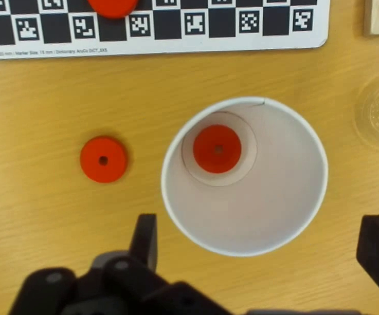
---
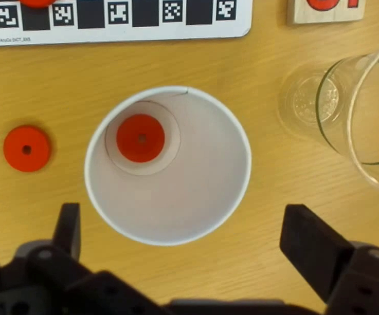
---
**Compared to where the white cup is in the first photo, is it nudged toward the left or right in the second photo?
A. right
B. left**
B

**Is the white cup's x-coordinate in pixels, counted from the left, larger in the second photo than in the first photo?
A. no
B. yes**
A

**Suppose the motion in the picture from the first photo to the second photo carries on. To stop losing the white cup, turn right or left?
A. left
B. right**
A

